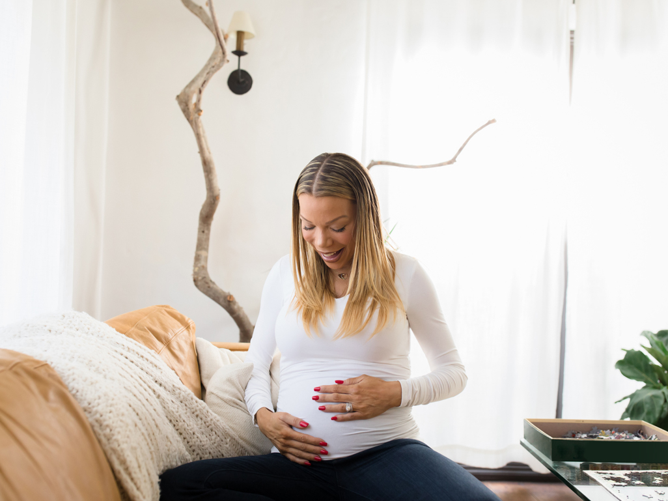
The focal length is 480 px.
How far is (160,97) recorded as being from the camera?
2371 mm

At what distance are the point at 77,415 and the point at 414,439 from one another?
2.54 ft

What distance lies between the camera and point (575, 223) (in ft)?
7.81

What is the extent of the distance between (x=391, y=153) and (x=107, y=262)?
150 cm

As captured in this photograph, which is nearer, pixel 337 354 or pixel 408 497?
pixel 408 497

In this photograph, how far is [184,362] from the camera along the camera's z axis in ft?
4.53

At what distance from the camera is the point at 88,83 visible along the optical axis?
85.6 inches

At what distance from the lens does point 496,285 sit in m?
2.37

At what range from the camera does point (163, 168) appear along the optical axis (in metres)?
2.38

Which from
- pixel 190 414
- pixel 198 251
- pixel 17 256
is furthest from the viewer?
pixel 198 251

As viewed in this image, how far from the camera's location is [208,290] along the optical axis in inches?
83.0

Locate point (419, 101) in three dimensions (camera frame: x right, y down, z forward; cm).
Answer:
(43, -74, 239)

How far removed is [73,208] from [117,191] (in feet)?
1.31

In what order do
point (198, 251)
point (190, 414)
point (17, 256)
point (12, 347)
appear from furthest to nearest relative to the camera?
point (198, 251) → point (17, 256) → point (190, 414) → point (12, 347)

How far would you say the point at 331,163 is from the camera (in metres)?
1.28

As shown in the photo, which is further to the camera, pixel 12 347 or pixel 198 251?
pixel 198 251

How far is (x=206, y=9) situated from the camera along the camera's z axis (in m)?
2.33

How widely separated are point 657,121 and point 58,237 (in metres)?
2.74

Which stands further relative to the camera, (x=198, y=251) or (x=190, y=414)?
(x=198, y=251)

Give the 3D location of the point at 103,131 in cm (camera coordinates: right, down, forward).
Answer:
(-111, -58, 232)

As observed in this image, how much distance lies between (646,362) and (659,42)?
158 cm

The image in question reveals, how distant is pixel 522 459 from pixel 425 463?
62.1 inches

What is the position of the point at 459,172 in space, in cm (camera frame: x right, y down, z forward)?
(63, -39, 239)
